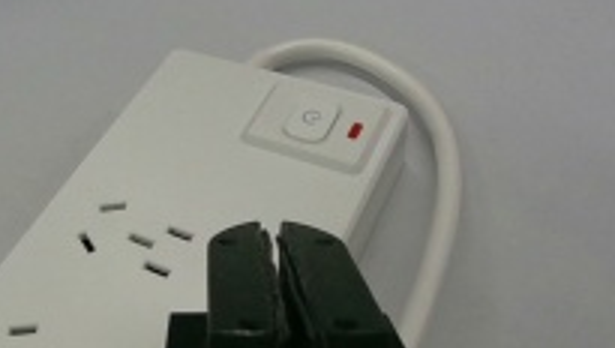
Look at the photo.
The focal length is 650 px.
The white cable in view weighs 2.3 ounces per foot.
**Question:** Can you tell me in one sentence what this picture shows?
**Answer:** A dark gripper is in front of a white power strip with socket slots, a power button, a small red indicator and a white cable, all on a plain grey surface.

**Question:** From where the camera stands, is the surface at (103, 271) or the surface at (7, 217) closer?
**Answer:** The surface at (103, 271).

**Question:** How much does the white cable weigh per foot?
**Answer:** The white cable weighs 2.3 ounces per foot.

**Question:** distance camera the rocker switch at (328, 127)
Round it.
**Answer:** Around 0.20 m.

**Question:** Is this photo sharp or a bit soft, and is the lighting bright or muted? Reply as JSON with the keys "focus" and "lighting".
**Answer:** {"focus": "soft", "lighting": "muted"}

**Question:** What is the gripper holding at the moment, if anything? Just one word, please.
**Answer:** Nothing

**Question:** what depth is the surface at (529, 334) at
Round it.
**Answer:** Around 0.18 m.

